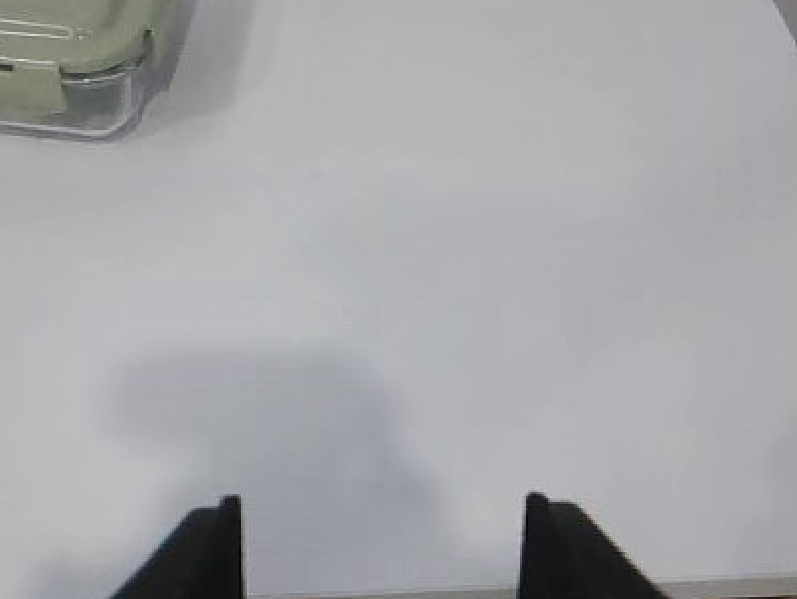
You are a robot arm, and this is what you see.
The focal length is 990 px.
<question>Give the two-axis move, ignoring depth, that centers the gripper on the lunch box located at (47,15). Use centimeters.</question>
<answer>12.4 to the left, 3.4 up</answer>
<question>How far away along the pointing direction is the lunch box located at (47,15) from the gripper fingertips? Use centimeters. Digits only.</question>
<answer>31.8</answer>
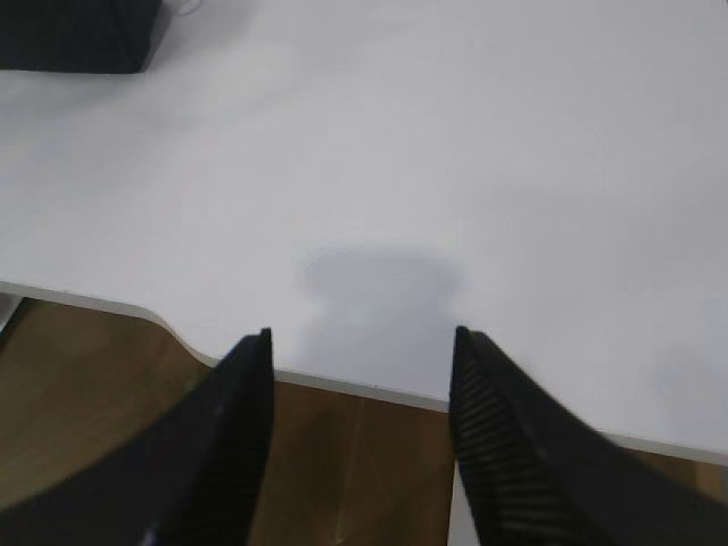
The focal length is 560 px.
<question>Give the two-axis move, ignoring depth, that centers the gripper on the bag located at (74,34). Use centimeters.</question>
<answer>22.1 to the left, 4.6 up</answer>
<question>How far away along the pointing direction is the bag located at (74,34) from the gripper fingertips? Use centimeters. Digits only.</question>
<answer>38.7</answer>
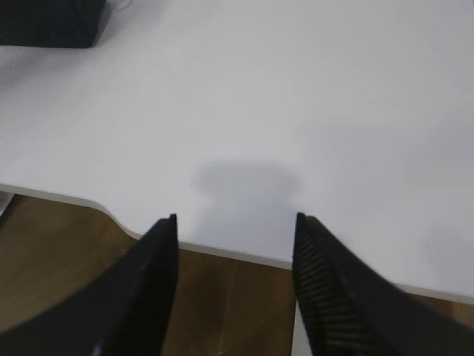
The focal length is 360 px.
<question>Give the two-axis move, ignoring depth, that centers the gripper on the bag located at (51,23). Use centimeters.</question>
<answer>21.8 to the left, 4.5 up</answer>
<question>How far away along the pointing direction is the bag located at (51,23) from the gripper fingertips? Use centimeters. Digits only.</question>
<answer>38.9</answer>
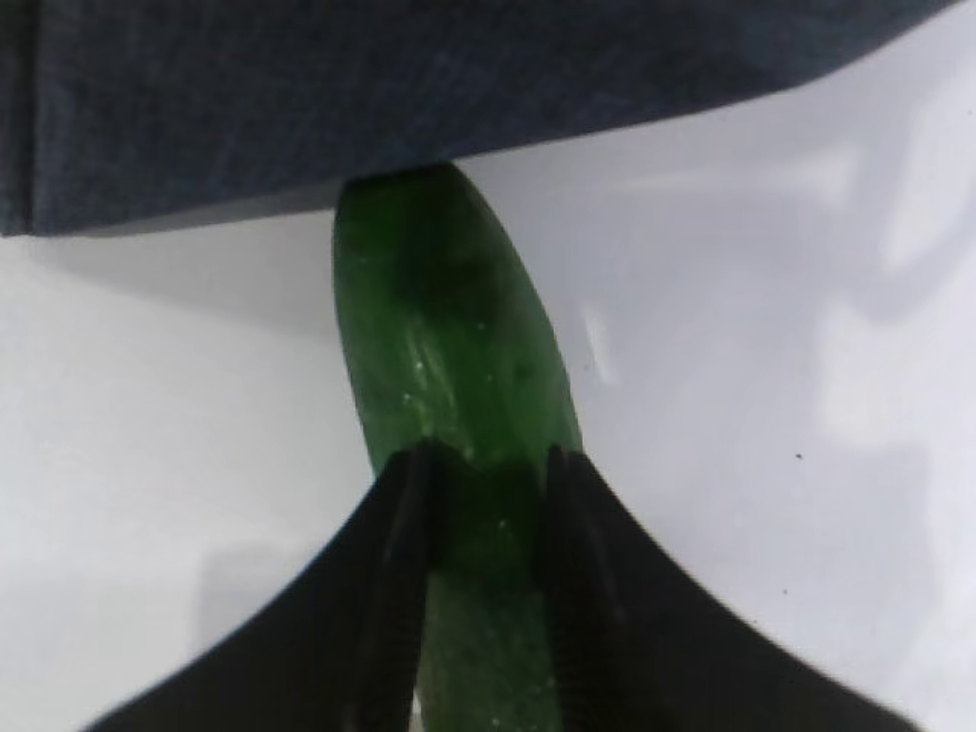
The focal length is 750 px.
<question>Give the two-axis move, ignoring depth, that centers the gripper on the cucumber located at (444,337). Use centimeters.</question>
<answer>0.6 to the left, 2.7 up</answer>
